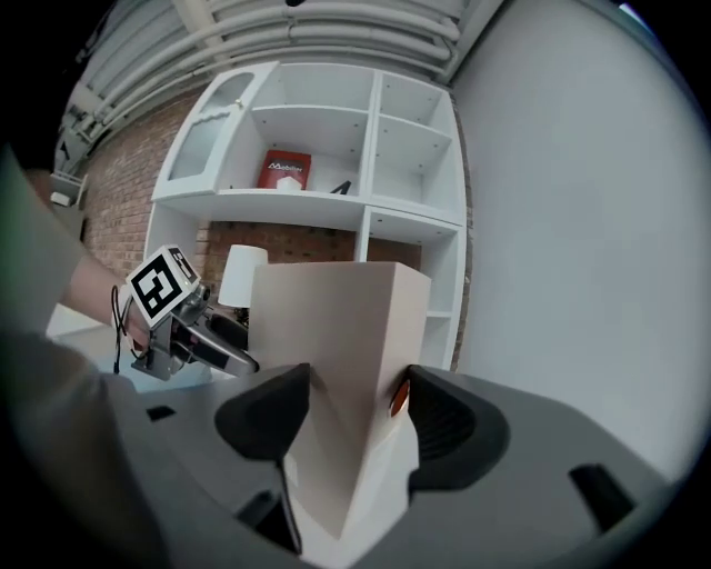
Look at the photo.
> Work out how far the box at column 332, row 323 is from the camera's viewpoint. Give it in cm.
approx. 8.9 cm
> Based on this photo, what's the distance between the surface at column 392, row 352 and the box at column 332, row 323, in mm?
approx. 35 mm
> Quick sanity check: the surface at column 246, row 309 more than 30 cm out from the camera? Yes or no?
yes
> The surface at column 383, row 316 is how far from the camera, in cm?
approx. 7.0 cm
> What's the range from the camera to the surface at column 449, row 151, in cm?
approx. 45.0 cm
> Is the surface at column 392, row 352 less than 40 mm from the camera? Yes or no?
no
